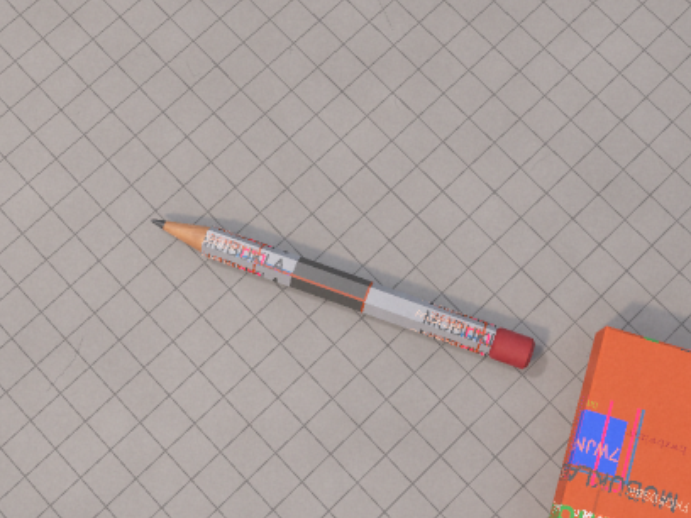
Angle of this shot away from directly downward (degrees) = 12°
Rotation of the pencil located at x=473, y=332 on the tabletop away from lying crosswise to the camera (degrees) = 20°
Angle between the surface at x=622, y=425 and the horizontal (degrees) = 0°
